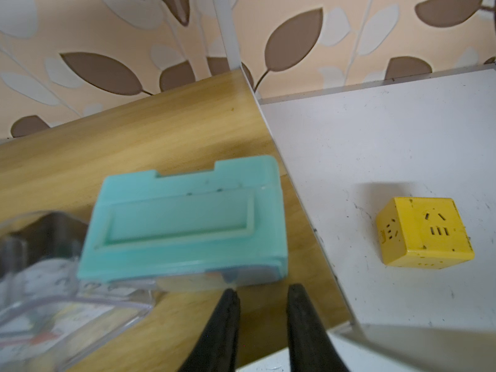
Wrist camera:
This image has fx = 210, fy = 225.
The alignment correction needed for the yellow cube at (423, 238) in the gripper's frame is 6.2 inches to the right and 1.9 inches down.
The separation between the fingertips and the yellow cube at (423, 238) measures 7.6 inches.
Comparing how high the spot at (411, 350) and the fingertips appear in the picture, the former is lower.
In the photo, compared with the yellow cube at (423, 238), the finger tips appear lower.
